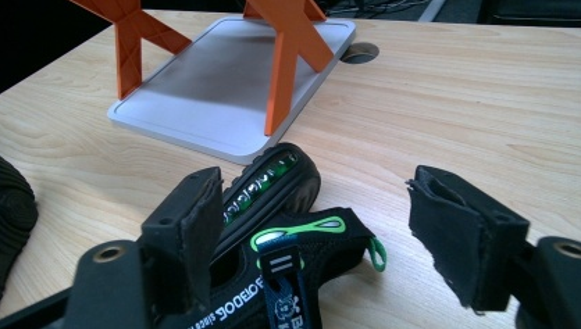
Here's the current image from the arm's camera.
In the real scene, pixel (508,217) and pixel (124,153) are separated by 35.7 cm, point to point.
As the crow flies, pixel (370,49) to pixel (86,220) is 35.9 cm.
Checking pixel (77,218) against pixel (508,217), the one with less depth is pixel (508,217).
From the lens, pixel (124,153) is about 33.6 cm away.
The distance of pixel (514,78) from pixel (77,218) is about 44.0 cm.
The camera's distance to pixel (370,49) comes out to 37.0 cm.
The image puts pixel (149,163) at a depth of 31.7 cm.
